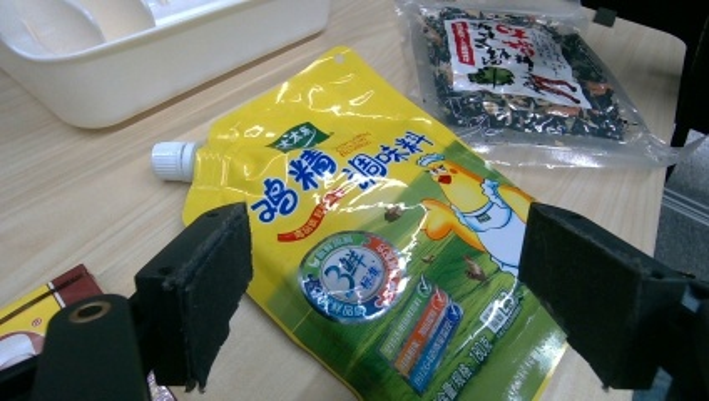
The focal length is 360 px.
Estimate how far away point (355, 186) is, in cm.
17.5
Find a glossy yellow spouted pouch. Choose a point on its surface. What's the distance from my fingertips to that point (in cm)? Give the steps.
Where the fingertips would meet: at (385, 224), depth: about 11.4 cm
Glossy yellow spouted pouch: at (387, 216), depth: about 16.4 cm
Forward = object depth - fingertip depth = 16.4 - 11.4 = 5.0 cm
Right of the fingertips: about 0.5 cm
Down from the fingertips: about 0.0 cm
Straight-line distance = sqrt(forward^2 + right^2 + down^2) = sqrt(5.0^2 + 0.5^2 + 0.0^2) = 5.0 cm
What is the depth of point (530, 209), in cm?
9.2
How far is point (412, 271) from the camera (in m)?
0.147
